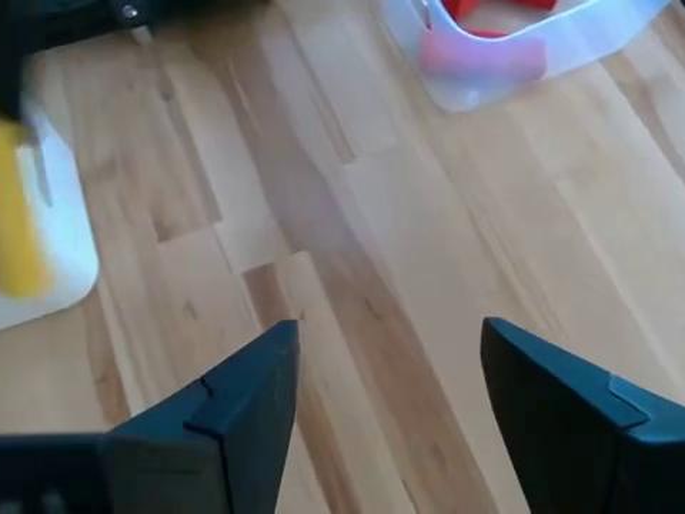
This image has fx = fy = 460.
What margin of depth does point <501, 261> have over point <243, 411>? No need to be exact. 238 millimeters
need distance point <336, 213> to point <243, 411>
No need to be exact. 253 millimeters
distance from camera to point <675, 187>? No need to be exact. 324 millimeters
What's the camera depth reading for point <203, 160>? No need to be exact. 325 millimeters
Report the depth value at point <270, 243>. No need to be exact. 307 millimeters
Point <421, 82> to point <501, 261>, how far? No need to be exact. 147 millimeters
